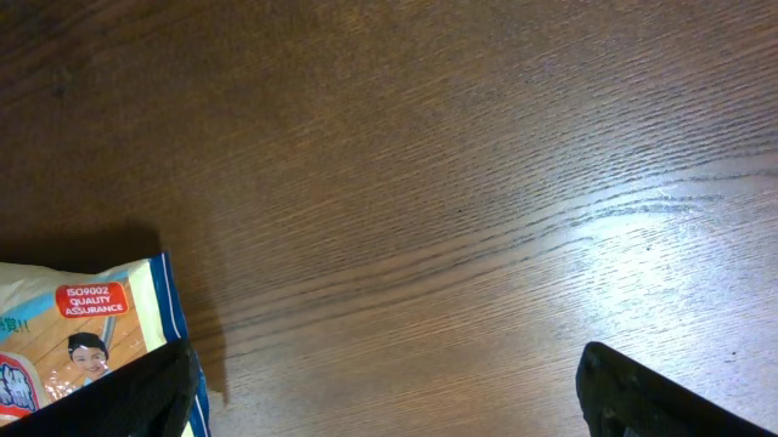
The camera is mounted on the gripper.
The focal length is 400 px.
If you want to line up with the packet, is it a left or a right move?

left

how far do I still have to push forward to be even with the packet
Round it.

8 cm

